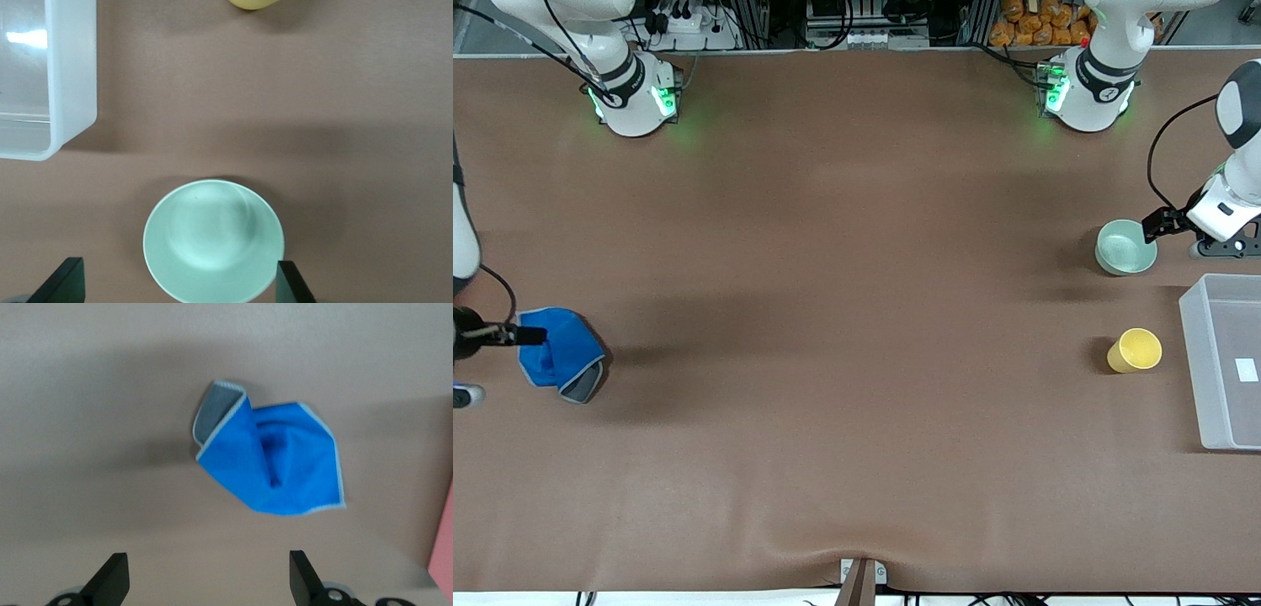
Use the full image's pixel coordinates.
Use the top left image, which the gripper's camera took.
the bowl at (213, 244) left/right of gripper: right
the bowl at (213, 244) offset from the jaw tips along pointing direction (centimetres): 16
